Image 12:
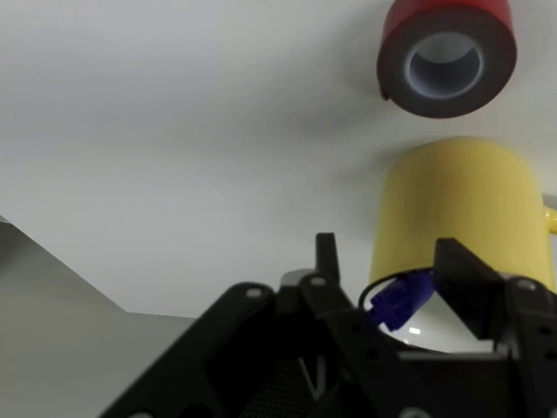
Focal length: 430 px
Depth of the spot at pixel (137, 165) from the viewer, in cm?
31.0
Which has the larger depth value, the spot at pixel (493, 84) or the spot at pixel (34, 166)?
spot at pixel (34, 166)
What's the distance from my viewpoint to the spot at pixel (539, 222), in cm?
20.1
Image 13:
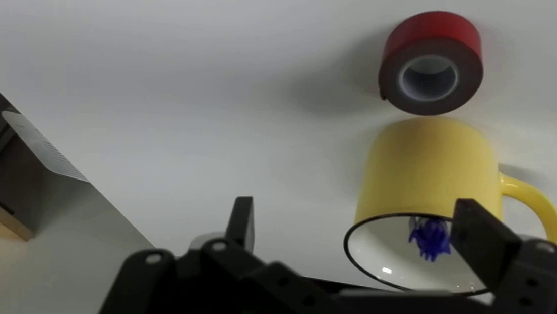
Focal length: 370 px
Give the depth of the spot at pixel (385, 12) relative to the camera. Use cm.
20.6
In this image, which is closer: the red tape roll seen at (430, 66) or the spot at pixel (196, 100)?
red tape roll seen at (430, 66)
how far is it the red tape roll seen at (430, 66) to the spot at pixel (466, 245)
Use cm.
11.7
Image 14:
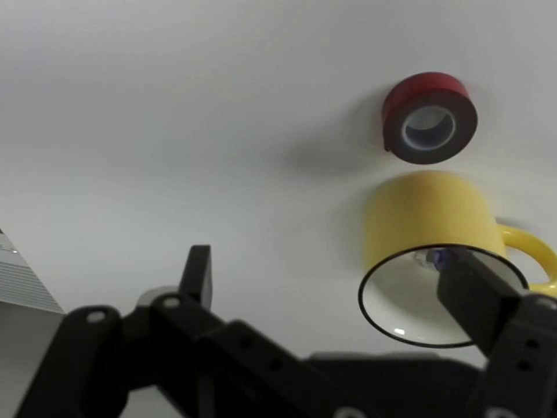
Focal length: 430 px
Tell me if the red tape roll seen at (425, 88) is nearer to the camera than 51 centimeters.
yes
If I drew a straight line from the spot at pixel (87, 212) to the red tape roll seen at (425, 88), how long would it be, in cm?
30.4
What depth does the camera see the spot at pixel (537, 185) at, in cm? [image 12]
22.0
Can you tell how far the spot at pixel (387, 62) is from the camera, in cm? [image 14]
26.8
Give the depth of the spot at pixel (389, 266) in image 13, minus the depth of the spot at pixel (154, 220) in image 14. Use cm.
-12.2
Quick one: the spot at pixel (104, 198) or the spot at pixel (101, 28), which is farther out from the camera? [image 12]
spot at pixel (104, 198)
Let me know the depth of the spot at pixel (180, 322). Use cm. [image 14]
10.5
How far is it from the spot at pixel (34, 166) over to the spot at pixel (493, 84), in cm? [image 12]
32.6
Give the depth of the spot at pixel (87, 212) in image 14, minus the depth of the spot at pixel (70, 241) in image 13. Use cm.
-60.9
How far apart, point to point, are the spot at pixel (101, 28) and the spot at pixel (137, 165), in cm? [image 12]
10.7
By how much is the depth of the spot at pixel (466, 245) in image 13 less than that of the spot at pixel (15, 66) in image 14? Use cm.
15.4
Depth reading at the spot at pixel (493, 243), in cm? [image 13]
12.7
